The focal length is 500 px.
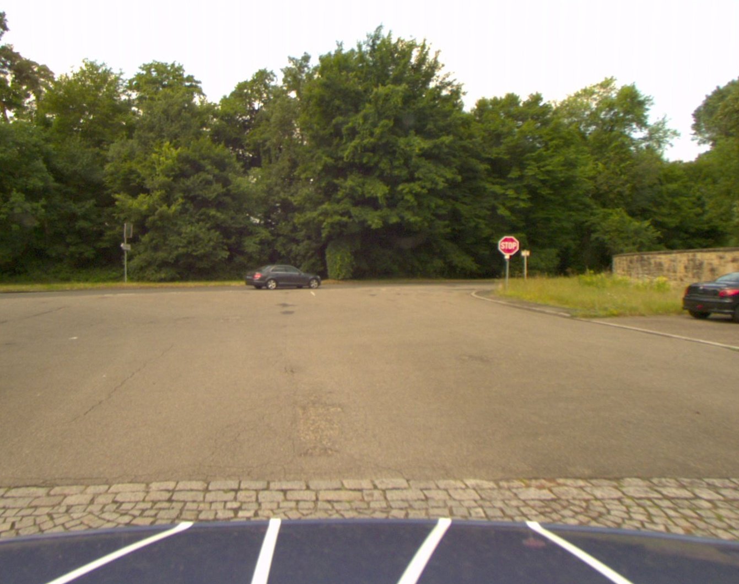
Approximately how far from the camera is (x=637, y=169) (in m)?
57.9

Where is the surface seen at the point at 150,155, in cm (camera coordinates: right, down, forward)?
(-1820, -1130, 3843)

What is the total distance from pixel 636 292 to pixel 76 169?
35.7 metres

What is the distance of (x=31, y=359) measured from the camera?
27.4ft

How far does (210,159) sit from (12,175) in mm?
15498

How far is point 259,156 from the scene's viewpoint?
184 feet

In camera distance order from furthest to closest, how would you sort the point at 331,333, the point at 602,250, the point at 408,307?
the point at 602,250 > the point at 408,307 > the point at 331,333

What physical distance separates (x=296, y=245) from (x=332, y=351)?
3085cm

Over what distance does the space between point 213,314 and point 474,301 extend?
490 inches

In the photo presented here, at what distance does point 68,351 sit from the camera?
9115 mm

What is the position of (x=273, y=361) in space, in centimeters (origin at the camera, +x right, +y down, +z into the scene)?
(-167, 116, 831)

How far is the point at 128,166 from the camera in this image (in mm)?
34240

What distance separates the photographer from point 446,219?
46105mm

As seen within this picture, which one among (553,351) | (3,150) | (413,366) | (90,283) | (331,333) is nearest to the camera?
(413,366)

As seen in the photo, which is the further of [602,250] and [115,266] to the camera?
[602,250]

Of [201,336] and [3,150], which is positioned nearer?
[201,336]

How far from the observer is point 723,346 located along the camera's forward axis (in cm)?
1229

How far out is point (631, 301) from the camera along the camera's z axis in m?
18.7

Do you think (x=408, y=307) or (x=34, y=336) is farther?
(x=408, y=307)

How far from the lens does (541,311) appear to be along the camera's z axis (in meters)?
19.0

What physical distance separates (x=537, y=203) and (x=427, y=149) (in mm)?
15812

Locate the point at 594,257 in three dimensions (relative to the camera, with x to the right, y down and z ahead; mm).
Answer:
(24187, -3951, 61676)

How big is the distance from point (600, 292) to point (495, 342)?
45.7 feet
